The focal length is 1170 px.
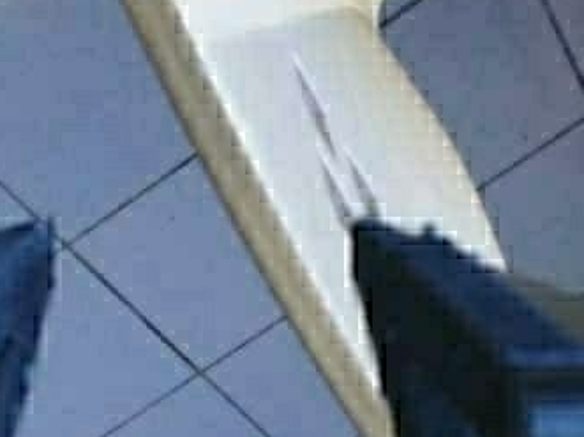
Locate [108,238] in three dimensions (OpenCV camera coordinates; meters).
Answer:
(-0.197, 0.022, 1.239)

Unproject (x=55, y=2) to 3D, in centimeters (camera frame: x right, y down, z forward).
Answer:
(-21.4, -19.7, 104.3)

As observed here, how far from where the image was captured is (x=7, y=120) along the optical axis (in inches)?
43.53

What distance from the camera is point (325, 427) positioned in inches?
61.09

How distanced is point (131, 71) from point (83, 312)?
31.7 centimetres

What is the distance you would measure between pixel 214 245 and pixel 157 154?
14.9 centimetres

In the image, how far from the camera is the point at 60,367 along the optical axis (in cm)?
133.5

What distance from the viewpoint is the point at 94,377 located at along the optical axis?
4.469 feet

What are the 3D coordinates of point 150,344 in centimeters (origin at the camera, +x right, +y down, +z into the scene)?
(-16.5, 14.8, 135.4)

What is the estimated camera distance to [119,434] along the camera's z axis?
1432 mm

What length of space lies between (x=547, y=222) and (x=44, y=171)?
0.618 m

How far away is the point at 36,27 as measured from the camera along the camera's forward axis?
3.451 ft

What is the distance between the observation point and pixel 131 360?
1.363 metres

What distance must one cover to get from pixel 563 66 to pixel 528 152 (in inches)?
4.47

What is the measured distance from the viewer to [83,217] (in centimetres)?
120.9

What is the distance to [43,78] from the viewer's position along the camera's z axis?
3.568 ft
